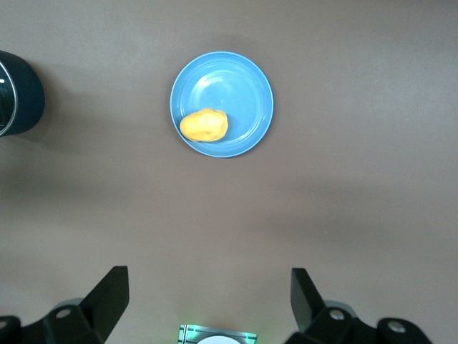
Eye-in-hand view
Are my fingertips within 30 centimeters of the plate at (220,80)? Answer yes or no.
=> No
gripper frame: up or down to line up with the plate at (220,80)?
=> Up
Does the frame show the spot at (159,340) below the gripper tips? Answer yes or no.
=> Yes
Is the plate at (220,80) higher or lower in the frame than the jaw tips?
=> Higher
